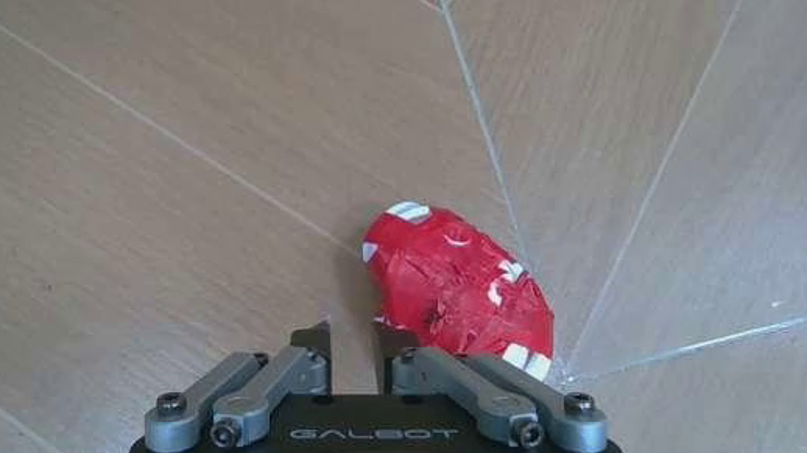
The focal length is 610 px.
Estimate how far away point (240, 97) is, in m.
0.309
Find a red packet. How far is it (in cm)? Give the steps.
Position in the image: (458, 287)
Edges: (361, 255), (552, 313)
Span in the image = sqrt((552 - 361)**2 + (313 - 255)**2) = 200 px
Actual span ~ 8.5 cm
Distance from the camera = focal length * actual span / span in the image = 610 * 8.5 / 200 = 25.9 cm
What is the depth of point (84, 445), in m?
0.256
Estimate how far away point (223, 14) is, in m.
0.322
